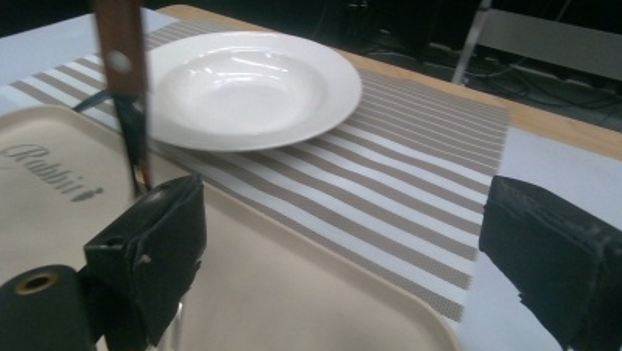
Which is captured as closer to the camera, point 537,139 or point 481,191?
point 481,191

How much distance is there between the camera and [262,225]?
21.6cm

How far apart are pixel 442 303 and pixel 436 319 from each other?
22mm

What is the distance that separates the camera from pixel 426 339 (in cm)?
17.4

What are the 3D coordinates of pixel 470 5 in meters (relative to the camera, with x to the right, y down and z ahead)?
(0.810, -0.866, 1.710)

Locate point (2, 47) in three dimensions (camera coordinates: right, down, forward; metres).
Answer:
(-0.367, -0.153, 0.397)

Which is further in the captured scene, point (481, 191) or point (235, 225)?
point (481, 191)

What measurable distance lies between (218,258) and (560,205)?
0.18m

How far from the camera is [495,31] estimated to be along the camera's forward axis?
143.2 centimetres

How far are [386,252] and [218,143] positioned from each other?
0.13 m

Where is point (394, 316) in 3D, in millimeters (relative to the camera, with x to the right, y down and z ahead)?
(45, 76, 183)

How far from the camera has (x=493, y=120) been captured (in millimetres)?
341

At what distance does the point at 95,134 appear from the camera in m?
0.28

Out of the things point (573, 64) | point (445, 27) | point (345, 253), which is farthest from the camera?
point (445, 27)

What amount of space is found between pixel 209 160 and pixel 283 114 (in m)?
0.08

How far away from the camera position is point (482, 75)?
1767 mm

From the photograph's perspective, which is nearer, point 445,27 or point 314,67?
point 314,67

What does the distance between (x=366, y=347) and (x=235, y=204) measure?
0.12 meters

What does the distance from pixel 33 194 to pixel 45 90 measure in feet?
0.52

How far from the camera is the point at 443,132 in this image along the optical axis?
317 mm

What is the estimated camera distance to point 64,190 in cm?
23.6

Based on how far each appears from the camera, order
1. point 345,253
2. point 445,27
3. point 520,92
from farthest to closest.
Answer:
point 445,27
point 520,92
point 345,253

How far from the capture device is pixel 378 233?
22.7 centimetres
